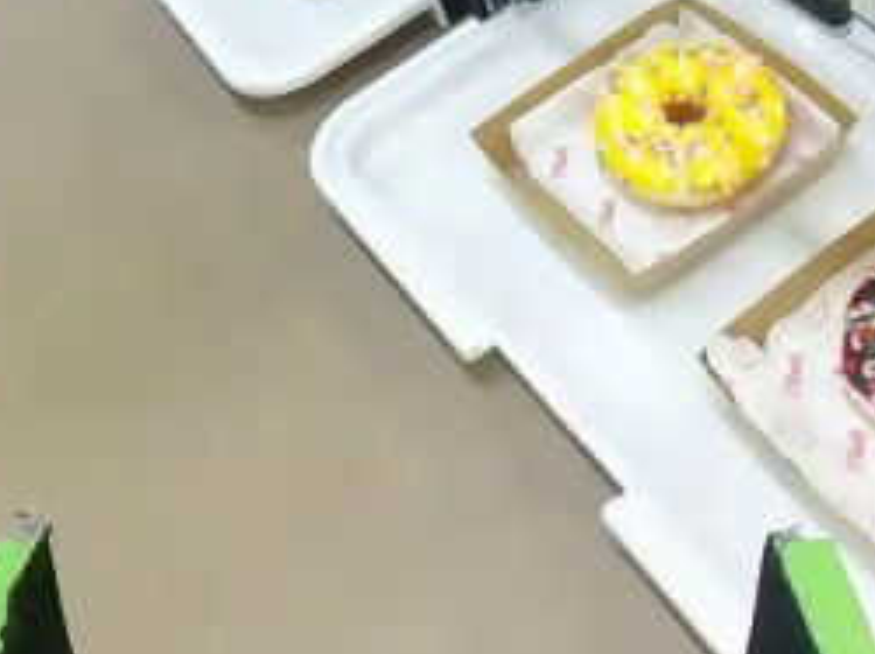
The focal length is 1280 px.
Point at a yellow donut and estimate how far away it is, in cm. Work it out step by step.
Pixel: (687, 124)
Opposite edges: (593, 127), (785, 127)
Size in the image = 785 − 593 = 192 px
True size ≈ 9.3 cm
Distance from the camera = focal length × true size / size in the image = 1280 × 9.3 / 192 = 62.0 cm
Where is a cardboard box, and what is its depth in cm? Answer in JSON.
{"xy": [635, 281], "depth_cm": 56.6}
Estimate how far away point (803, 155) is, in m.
0.58
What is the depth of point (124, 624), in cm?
55.4
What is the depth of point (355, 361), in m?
0.61
